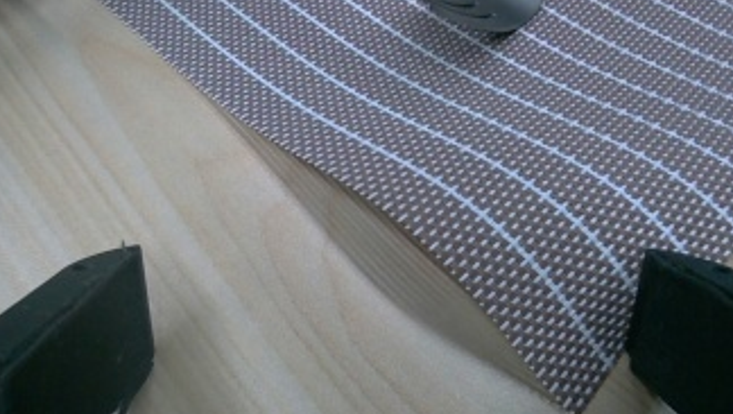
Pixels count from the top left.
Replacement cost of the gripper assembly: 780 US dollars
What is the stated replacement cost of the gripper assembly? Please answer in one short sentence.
The stated replacement cost is 780 US dollars.
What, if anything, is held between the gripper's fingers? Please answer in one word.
Nothing
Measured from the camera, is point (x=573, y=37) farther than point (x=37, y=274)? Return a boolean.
True
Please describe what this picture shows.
The picture shows a brown woven mat with pale stripes lying on a light wooden surface, with part of a dark grey object resting on the mat and two black gripper fingers at the lower edges.
